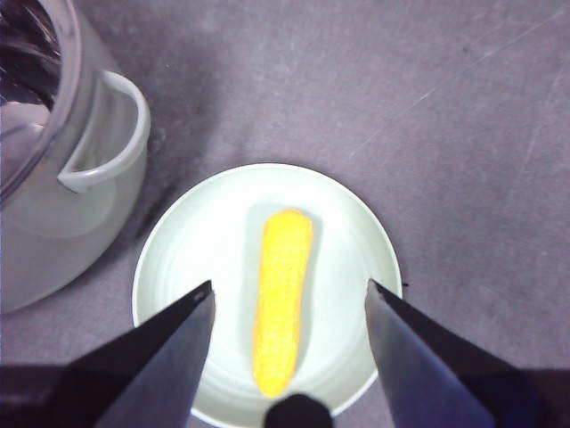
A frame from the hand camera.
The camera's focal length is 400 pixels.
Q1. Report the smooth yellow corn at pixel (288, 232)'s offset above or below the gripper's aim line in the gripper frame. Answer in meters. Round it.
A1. Go 0.05 m down.

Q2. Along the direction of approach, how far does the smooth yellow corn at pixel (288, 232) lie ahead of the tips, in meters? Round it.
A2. Around 0.16 m to go.

